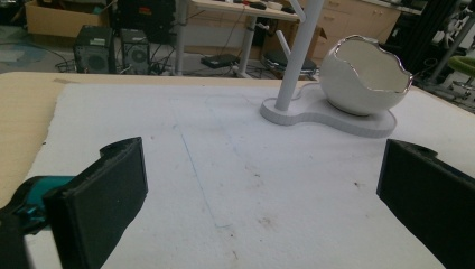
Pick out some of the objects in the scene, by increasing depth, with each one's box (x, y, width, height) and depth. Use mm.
- white desk: [0, 73, 475, 196], 230 mm
- white ceramic bowl: [319, 36, 93, 79], 338 mm
- white mug tree stand: [260, 0, 137, 138], 391 mm
- black speaker: [73, 26, 44, 48], 1256 mm
- black speaker: [120, 29, 30, 46], 1507 mm
- cardboard box: [25, 1, 84, 37], 1869 mm
- black speaker: [115, 0, 61, 44], 2454 mm
- beige drawer cabinet: [313, 0, 87, 64], 2913 mm

